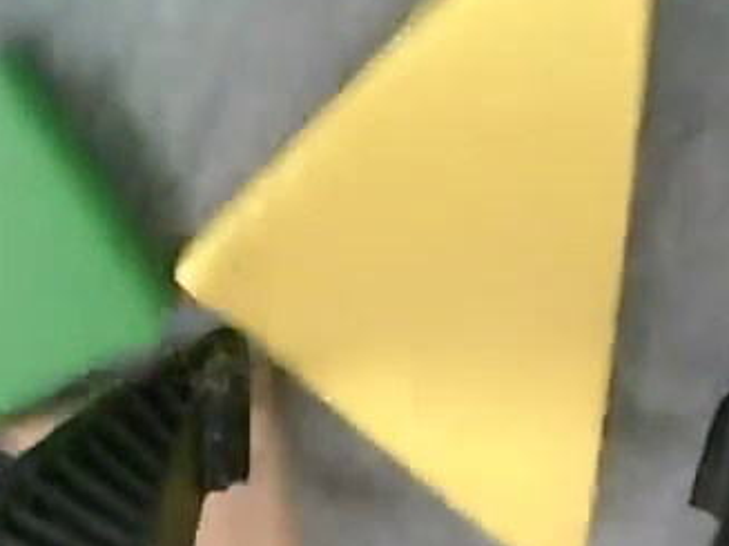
**Question:** What's the z-distance of the yellow triangle at (482, 201) from the camera? Roughly is fine. Don't use digits.
**Answer:** Ten centimetres.

**Question:** Quick one: pixel (197, 504) or pixel (284, 469), which is farther out from the camera?
**Answer:** Pixel (284, 469).

**Question:** What depth would a depth sensor at the camera report for pixel (219, 12)? Roughly is fine. Don't use digits.
**Answer:** Ten centimetres.

**Question:** what is distance of pixel (681, 542) to the camera
Roughly is fine. Don't use digits.
**Answer:** Fourteen centimetres.

**Question:** Which lies at the greater depth: pixel (192, 161) or pixel (293, 437)?
**Answer:** Pixel (293, 437).

**Question:** Is the gap between the camera and pixel (88, 54) smaller than 5 centimetres? (Y/N)
**Answer:** N.

